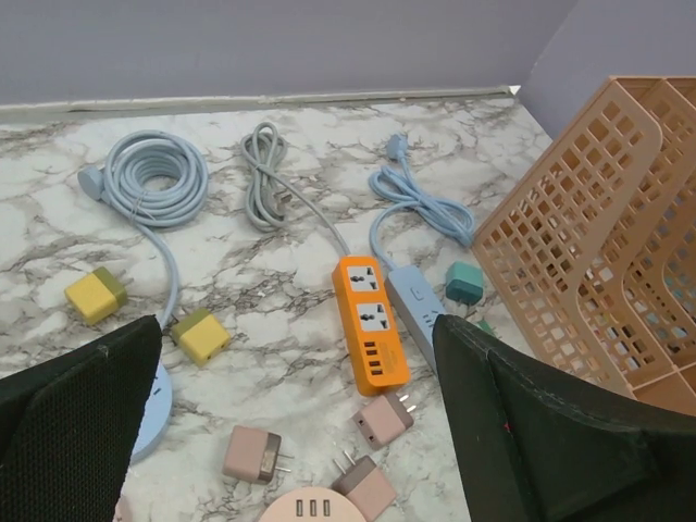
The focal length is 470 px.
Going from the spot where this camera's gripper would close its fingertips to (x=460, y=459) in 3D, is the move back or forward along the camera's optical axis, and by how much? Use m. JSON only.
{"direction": "back", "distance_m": 0.023}

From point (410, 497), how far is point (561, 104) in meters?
0.796

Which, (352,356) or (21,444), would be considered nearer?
(21,444)

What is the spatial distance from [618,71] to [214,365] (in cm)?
82.1

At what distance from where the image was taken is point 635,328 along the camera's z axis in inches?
22.67

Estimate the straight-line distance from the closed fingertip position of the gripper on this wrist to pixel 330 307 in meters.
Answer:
0.403

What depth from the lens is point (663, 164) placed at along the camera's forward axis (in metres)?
0.519

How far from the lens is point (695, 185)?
664 millimetres

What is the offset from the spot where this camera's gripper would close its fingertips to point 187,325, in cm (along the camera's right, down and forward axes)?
(-14.2, 4.3, 30.6)

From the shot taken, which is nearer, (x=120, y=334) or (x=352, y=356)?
(x=120, y=334)

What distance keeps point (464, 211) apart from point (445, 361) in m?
0.563

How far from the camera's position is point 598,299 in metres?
0.608

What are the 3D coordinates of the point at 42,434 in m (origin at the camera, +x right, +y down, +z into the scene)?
(-0.055, 0.031, 0.080)

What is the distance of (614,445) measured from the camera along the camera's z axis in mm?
63

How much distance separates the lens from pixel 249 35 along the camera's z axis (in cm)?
64.7

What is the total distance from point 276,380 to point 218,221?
0.691 feet

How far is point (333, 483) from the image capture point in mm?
431

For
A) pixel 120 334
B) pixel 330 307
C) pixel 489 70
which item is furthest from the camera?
pixel 489 70

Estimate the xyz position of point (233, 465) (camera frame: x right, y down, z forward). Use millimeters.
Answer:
(-100, 178, 400)

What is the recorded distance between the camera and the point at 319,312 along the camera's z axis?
21.26 inches

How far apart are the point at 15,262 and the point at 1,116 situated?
0.725 feet

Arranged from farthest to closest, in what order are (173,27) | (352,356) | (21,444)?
1. (173,27)
2. (352,356)
3. (21,444)

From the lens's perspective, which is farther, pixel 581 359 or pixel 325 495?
pixel 581 359

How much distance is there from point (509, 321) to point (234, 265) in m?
0.358

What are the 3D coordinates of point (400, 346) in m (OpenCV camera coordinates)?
(0.060, 0.099, 0.549)

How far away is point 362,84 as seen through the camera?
815 millimetres

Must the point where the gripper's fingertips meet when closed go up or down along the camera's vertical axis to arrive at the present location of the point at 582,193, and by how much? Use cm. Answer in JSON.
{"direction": "up", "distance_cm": 9.3}
